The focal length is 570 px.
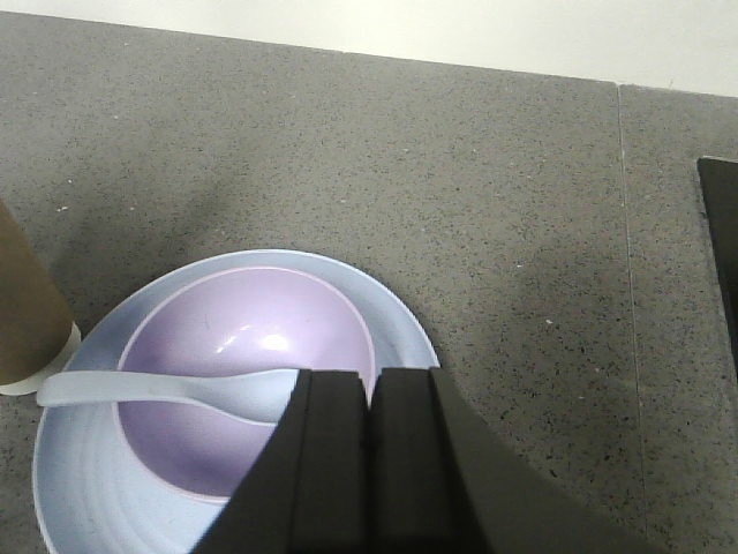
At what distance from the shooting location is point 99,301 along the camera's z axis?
40.2 centimetres

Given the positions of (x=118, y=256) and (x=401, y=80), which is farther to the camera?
(x=401, y=80)

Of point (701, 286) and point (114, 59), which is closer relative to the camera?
point (701, 286)

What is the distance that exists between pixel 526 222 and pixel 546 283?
0.197 feet

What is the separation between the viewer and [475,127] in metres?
0.521

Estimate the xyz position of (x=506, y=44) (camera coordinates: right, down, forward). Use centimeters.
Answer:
(13.5, -20.7, 55.9)

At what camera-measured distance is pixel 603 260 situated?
42.0cm

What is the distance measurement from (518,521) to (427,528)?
1.3cm

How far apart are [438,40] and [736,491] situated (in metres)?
0.449

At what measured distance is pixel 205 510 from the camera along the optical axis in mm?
306

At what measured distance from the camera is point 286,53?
60.5cm

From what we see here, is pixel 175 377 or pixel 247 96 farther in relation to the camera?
pixel 247 96

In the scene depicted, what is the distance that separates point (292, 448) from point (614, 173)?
458 millimetres

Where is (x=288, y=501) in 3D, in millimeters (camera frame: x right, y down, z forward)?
(-10, 32, 75)

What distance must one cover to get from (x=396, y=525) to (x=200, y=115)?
0.518 metres

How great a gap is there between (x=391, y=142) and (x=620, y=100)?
22.4cm

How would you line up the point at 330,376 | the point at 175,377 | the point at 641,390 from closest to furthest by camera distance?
the point at 330,376 → the point at 175,377 → the point at 641,390

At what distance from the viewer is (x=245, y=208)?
1.501 feet

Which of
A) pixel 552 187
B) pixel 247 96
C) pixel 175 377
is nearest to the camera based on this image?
pixel 175 377

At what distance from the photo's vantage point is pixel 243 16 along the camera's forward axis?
60.4cm

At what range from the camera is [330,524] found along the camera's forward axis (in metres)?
0.071

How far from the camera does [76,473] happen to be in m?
0.311

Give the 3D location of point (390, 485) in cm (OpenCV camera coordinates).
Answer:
(0.3, 3.2, 8.2)
